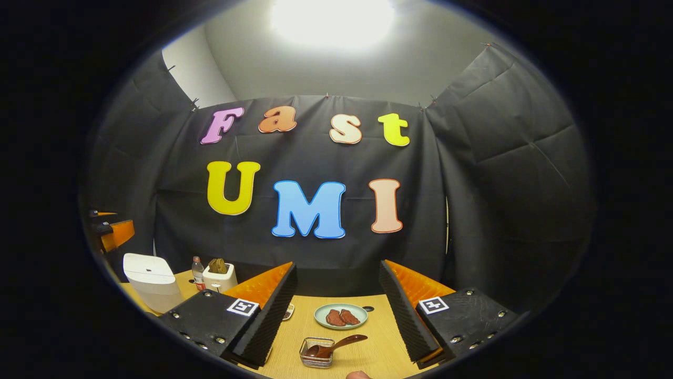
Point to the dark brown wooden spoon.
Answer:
[336, 345]

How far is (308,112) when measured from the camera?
0.976 metres

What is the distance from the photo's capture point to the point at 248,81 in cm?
201.3

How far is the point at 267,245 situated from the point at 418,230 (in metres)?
0.784

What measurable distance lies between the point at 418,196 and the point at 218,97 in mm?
3281

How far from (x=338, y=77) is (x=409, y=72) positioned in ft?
3.589

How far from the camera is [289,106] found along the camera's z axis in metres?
0.983

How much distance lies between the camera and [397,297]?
0.093m

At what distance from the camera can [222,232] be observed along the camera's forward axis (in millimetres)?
734

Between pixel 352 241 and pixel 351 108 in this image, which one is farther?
pixel 351 108

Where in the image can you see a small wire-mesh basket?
(319, 363)

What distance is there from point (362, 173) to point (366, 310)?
762 millimetres

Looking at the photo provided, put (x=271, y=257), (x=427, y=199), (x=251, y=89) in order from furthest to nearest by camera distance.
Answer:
(x=251, y=89) → (x=427, y=199) → (x=271, y=257)

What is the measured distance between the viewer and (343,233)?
81.1cm

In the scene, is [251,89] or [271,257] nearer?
[271,257]

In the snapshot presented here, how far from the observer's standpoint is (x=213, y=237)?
716mm

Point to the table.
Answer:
(294, 351)

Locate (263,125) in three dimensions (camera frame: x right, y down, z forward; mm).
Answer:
(-465, -482, 910)

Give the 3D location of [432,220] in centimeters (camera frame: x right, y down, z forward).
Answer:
(51.4, 17.1, 79.3)

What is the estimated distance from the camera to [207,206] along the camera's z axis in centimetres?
74.5
